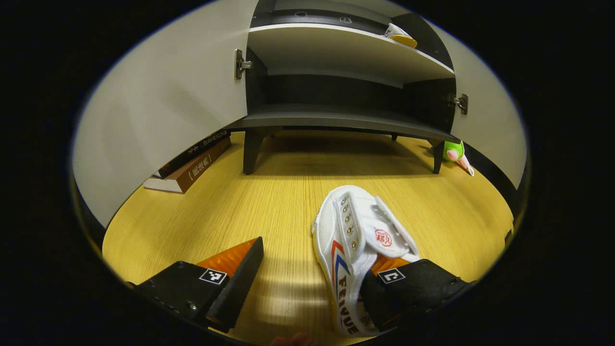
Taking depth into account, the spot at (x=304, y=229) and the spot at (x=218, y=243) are 96 mm apart.
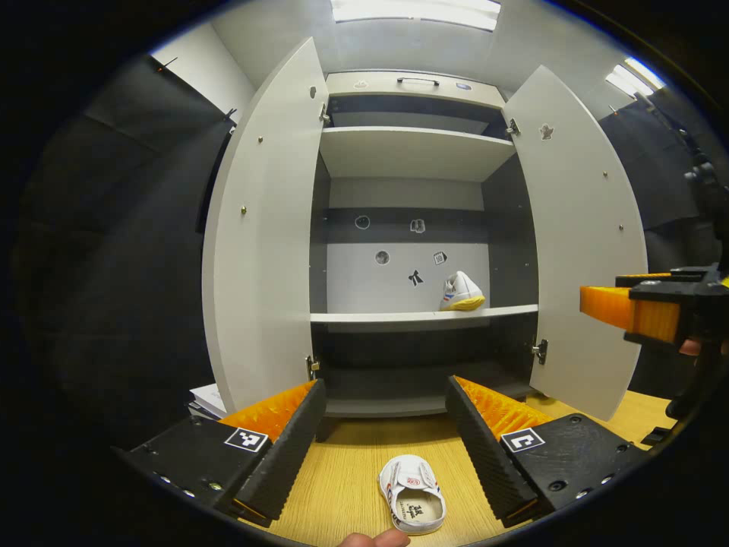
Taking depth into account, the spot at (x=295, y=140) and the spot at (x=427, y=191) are 412 mm apart.
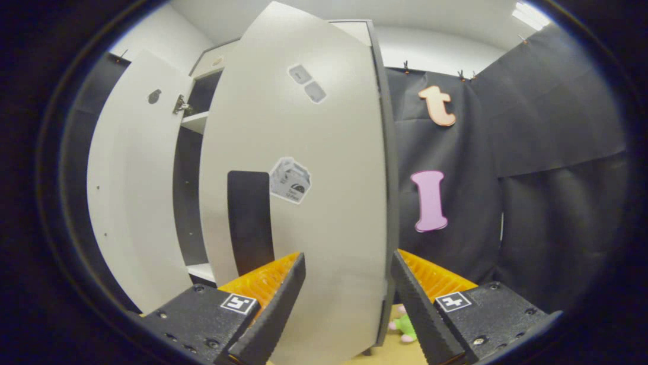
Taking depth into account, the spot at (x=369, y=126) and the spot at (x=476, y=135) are 870 mm apart.
